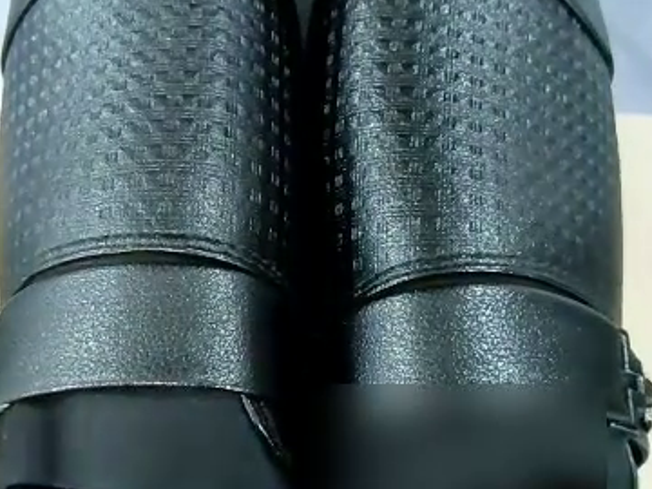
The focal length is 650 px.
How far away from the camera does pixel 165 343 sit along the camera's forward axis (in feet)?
0.33

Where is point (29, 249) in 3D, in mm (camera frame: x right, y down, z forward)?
(-55, 0, 114)

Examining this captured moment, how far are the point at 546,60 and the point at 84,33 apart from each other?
0.09 meters

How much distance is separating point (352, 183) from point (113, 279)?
0.155 feet

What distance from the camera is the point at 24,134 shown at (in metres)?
0.12

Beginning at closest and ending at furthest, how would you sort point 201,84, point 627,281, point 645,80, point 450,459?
point 450,459, point 201,84, point 627,281, point 645,80

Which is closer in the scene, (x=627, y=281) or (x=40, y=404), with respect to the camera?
(x=40, y=404)

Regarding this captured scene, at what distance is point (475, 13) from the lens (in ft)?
0.40

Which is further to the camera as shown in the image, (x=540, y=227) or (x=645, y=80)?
(x=645, y=80)

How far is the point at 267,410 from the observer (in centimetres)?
10.5

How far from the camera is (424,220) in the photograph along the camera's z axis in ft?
0.37

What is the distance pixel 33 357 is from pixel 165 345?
0.03 meters

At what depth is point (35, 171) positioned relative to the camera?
0.384ft

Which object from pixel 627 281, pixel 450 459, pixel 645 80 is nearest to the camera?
pixel 450 459

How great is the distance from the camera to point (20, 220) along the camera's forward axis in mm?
117

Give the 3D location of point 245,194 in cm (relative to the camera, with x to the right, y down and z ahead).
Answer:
(-1.4, -0.9, 11.6)

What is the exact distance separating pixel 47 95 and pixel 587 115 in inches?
4.22

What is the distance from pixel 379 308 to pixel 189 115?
49 millimetres

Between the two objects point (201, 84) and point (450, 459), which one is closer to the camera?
point (450, 459)

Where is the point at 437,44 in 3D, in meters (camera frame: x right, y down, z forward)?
(0.021, -0.038, 0.120)

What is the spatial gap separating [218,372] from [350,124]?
5.4cm

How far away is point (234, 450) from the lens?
0.10m

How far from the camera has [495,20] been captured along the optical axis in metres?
0.12
